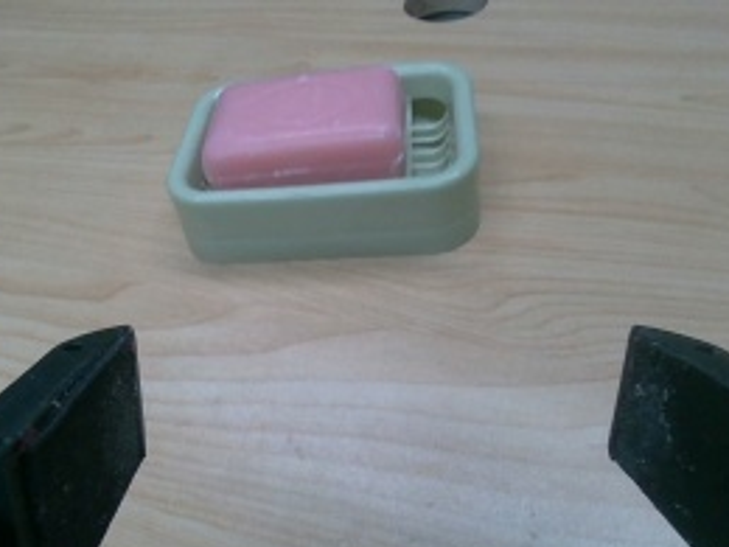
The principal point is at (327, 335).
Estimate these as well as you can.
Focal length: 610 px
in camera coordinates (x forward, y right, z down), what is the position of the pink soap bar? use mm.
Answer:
[230, -10, -80]
